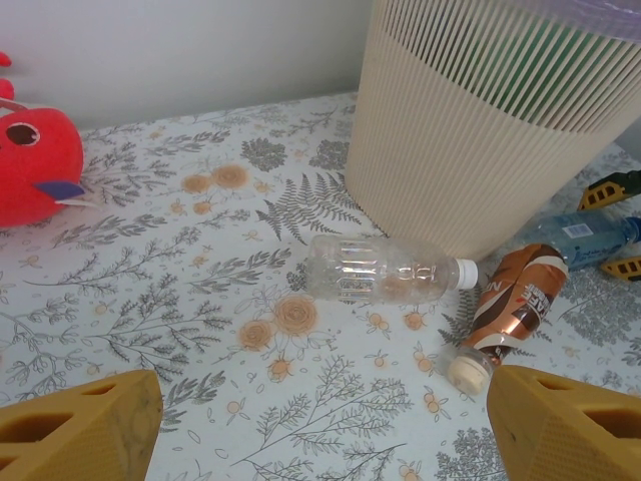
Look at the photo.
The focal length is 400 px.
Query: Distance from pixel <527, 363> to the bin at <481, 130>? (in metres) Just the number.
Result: 0.232
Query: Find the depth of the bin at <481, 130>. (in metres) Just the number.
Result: 0.292
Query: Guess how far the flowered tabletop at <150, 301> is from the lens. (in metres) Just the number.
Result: 0.362
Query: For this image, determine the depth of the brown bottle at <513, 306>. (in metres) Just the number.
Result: 0.353
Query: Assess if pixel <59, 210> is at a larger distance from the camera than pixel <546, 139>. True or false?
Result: True
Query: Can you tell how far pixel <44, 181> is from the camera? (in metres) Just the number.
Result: 0.349
